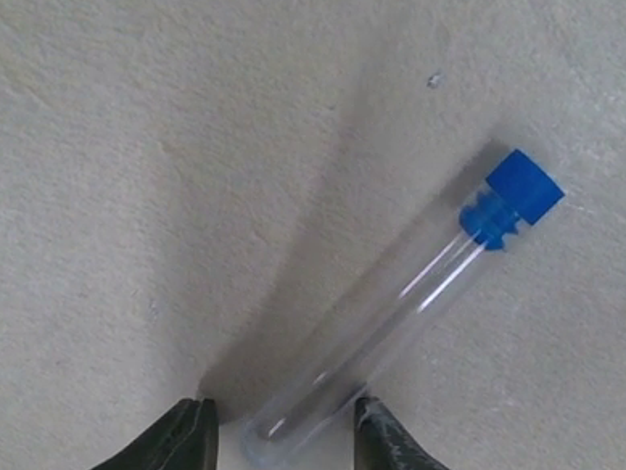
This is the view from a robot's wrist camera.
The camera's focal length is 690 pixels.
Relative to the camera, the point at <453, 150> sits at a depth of 13.3 centimetres.
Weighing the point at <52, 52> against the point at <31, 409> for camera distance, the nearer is the point at <52, 52>.
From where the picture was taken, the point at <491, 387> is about 14.6 centimetres away.
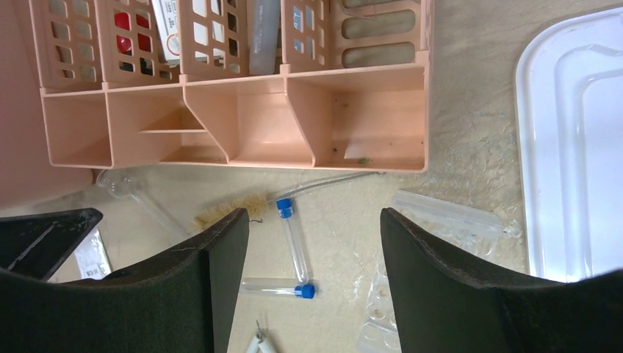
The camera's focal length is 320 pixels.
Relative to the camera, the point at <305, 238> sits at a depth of 30.4 centimetres.
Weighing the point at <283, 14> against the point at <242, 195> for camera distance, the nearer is the point at <283, 14>.
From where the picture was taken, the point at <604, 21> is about 19.4 centimetres away.
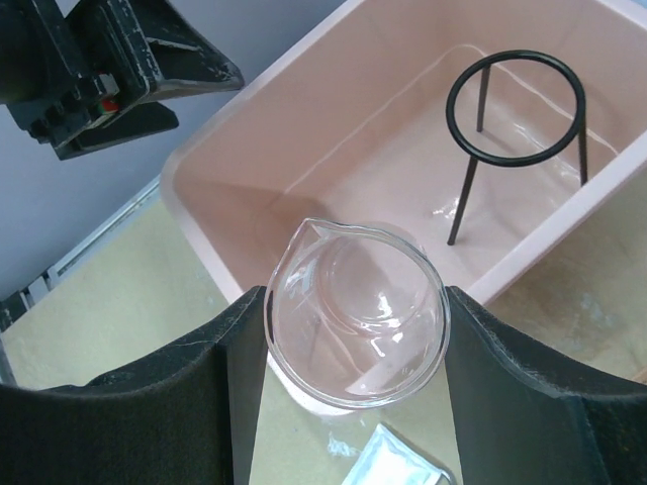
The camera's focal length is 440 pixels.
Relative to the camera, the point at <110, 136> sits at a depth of 29.3 centimetres.
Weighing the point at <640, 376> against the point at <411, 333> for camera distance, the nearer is the point at <411, 333>.
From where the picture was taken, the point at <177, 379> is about 7.4 centimetres away.
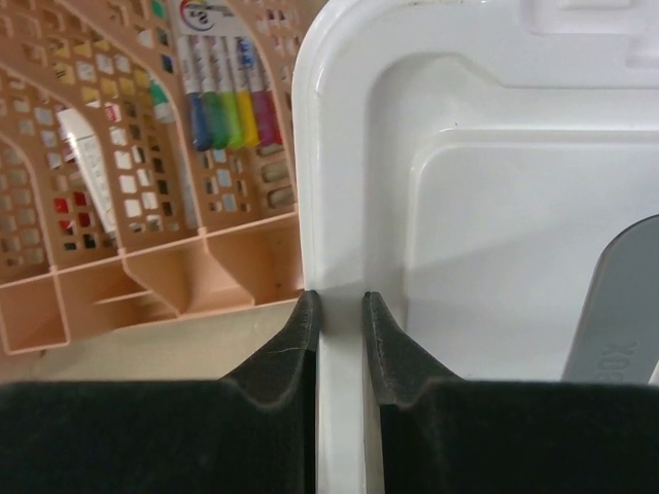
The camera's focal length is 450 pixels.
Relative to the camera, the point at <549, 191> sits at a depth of 12.1 centimetres.
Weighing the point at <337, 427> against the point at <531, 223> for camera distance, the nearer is the point at <531, 223>.
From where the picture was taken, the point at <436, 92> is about 11.4 centimetres away.
